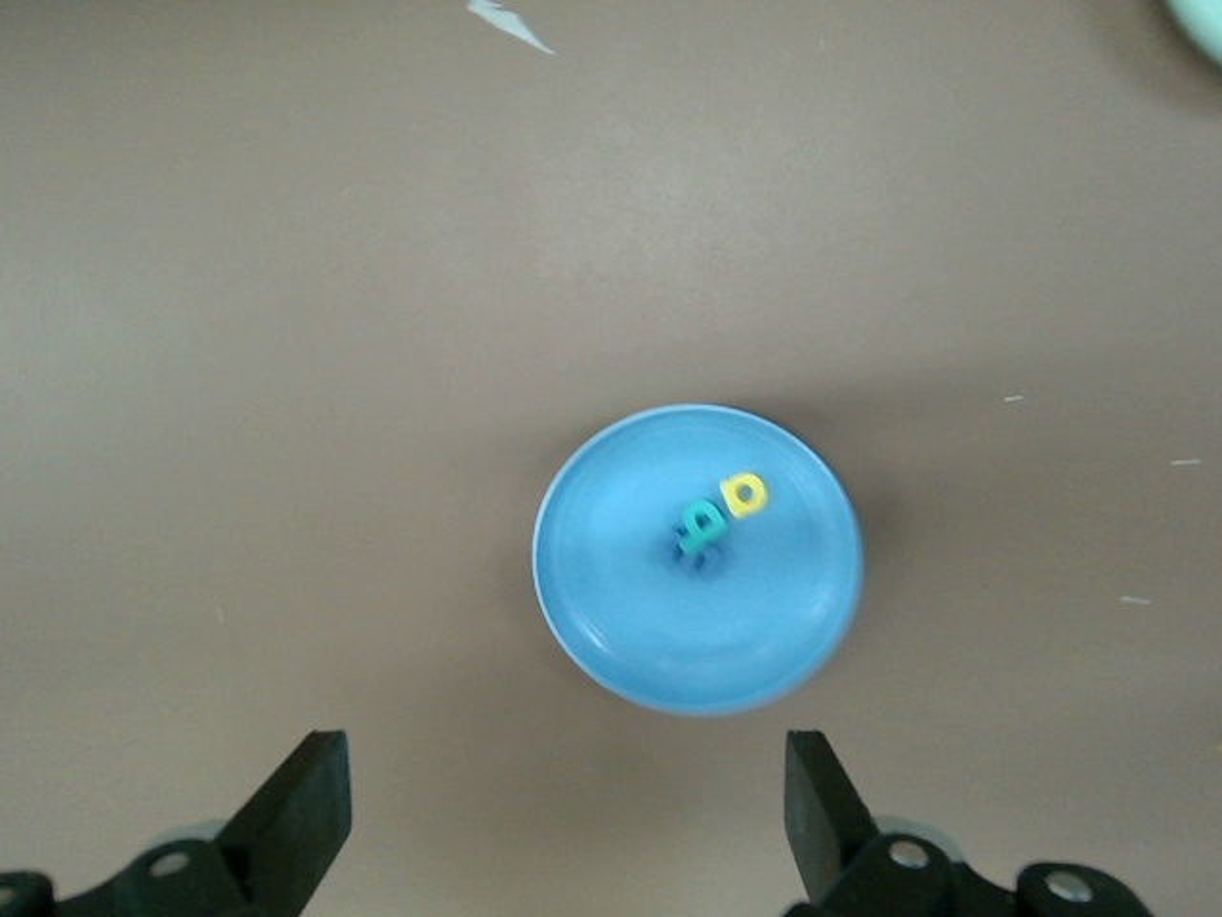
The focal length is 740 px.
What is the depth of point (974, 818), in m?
0.492
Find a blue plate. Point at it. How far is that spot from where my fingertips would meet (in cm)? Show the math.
Where the fingertips would meet: at (570, 746), depth ≈ 16.4 cm
Blue plate: at (718, 629), depth ≈ 47.3 cm
Forward = object depth - fingertip depth = 47.3 - 16.4 = 30.9 cm
Right of the fingertips ≈ 7.5 cm
Down from the fingertips ≈ 4.1 cm
Distance = sqrt(forward^2 + right^2 + down^2) = sqrt(30.9^2 + 7.5^2 + 4.1^2) = 32.1 cm
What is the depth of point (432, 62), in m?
0.420
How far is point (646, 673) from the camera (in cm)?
47.6
